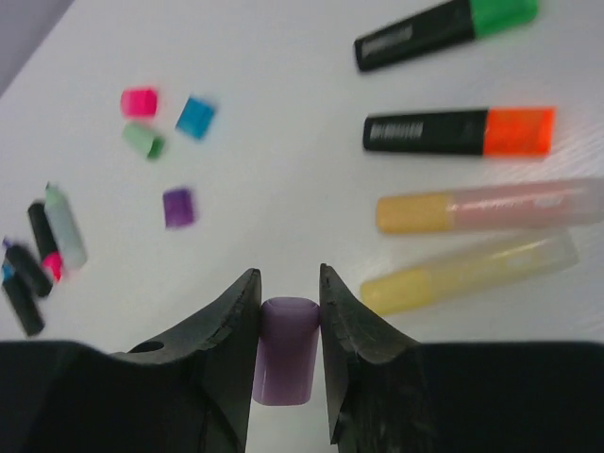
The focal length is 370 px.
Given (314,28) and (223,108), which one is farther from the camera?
(223,108)

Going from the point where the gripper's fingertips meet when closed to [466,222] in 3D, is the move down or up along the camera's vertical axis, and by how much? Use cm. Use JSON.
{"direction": "up", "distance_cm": 2.3}

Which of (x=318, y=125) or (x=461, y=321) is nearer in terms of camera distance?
(x=461, y=321)

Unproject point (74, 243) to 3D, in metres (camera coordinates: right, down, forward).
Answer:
(-0.236, 0.014, 0.380)

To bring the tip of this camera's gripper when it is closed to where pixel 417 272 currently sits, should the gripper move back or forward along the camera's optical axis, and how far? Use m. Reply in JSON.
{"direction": "forward", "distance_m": 0.071}

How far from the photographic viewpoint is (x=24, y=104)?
0.446 meters

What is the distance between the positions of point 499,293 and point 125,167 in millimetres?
336

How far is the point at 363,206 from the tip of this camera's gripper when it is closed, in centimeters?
11.7

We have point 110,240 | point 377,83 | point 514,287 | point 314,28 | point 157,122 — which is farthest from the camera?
point 110,240

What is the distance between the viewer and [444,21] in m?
0.218

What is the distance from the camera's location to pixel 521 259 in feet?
0.664

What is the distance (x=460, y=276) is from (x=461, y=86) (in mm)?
115

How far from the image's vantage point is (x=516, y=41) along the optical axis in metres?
0.214

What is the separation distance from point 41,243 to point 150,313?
0.538ft

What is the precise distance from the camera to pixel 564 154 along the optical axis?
201mm

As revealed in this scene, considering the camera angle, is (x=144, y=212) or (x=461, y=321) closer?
(x=461, y=321)

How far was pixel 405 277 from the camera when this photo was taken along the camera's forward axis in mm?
222

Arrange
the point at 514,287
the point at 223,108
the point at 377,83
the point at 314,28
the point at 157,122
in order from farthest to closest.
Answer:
the point at 157,122 > the point at 223,108 > the point at 314,28 > the point at 377,83 > the point at 514,287

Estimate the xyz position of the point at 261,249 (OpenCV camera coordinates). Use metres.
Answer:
(-0.032, 0.016, 0.286)

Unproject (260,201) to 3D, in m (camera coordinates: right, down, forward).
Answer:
(-0.034, -0.021, 0.289)

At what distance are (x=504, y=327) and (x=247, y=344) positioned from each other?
169mm

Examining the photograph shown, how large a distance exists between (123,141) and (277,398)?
316mm

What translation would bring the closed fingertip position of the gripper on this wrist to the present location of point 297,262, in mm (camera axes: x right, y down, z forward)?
(1, 5, 123)

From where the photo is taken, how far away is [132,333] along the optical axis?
1.137 ft

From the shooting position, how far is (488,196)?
20.5 centimetres

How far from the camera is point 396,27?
0.767 ft

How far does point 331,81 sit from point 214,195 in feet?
0.425
